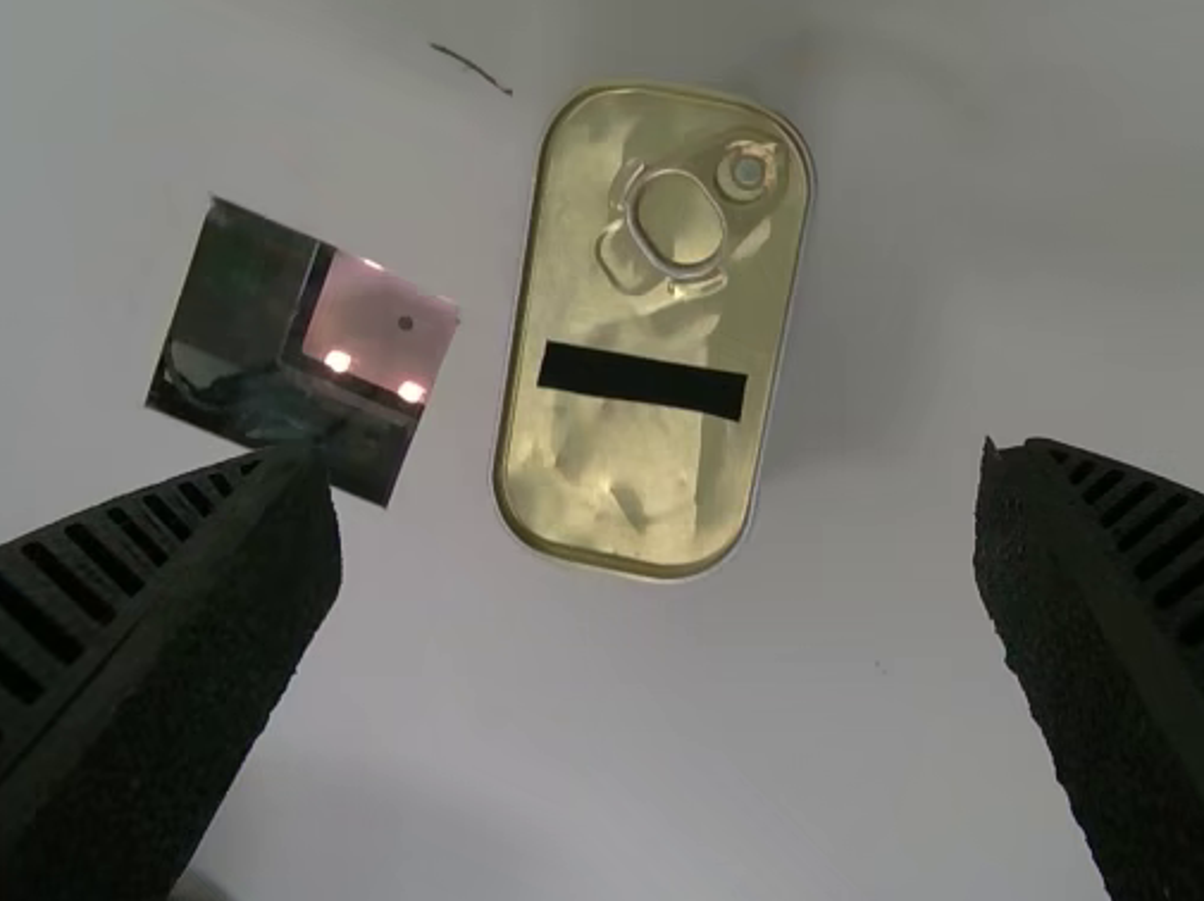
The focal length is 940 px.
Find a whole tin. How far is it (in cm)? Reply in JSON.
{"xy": [654, 332], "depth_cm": 20.3}
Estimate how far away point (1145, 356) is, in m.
0.240
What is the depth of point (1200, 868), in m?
0.063
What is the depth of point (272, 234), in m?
0.243
